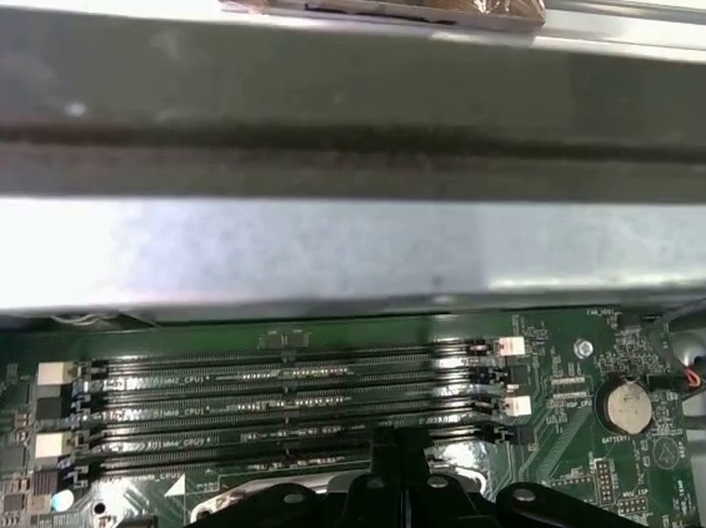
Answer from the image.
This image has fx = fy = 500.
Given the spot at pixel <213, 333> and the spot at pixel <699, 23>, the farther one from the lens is the spot at pixel <699, 23>.
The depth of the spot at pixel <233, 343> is 173 mm.
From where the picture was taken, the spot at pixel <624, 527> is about 94 mm away.
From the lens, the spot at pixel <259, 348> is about 174 mm away.
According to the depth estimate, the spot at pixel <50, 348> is 163 mm from the camera.
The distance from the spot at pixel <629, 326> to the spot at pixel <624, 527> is 128 mm.
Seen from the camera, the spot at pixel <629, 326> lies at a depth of 203 mm.
